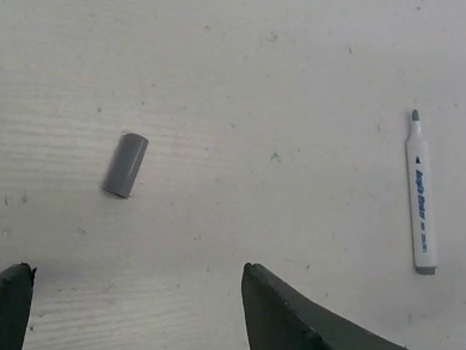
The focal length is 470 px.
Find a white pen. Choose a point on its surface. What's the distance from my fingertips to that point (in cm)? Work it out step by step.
Where the fingertips would meet: pixel (139, 273), depth ≈ 14.8 cm
White pen: pixel (418, 173), depth ≈ 31.0 cm
Forward = object depth − fingertip depth = 31.0 − 14.8 = 16.2 cm
Right of the fingertips ≈ 17.8 cm
Down from the fingertips ≈ -3.9 cm
Straight-line distance = √(forward² + right² + down²) = √(16.2² + 17.8² + (-3.9)²) = 24.4 cm
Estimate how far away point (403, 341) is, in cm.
31.6
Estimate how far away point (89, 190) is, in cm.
22.1
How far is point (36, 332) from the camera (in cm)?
21.2
